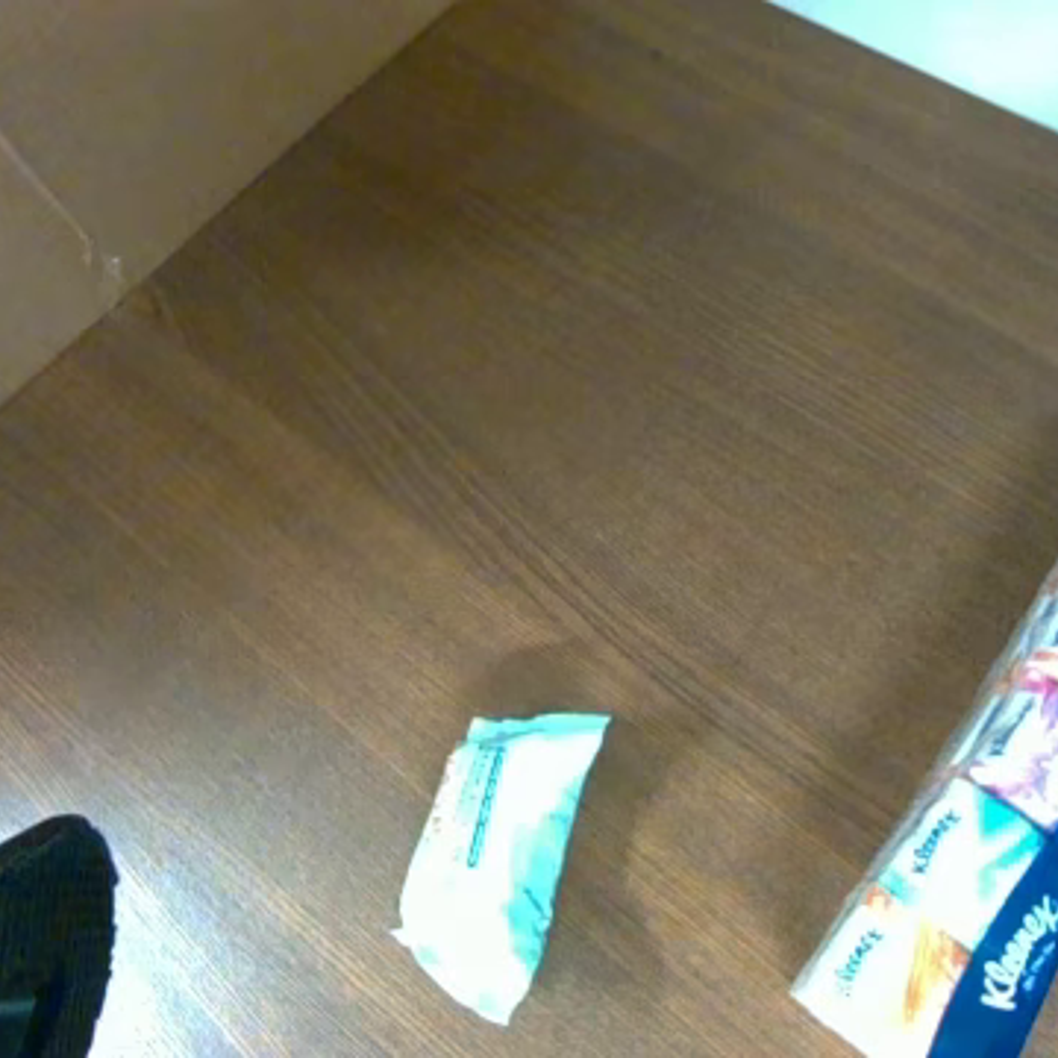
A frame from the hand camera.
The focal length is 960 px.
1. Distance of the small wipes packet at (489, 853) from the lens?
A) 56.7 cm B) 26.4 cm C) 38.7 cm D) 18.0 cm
C
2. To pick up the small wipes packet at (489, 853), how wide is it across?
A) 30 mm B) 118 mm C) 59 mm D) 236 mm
C
